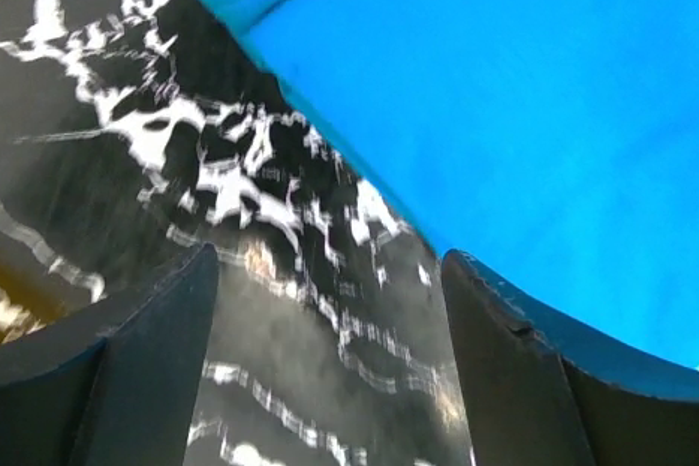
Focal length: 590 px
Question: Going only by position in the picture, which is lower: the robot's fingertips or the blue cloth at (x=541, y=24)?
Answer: the robot's fingertips

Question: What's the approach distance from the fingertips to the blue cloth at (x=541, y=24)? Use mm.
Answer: 72 millimeters

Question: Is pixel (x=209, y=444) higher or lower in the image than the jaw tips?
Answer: lower

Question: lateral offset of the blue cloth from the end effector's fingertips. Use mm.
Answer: right by 64 millimeters

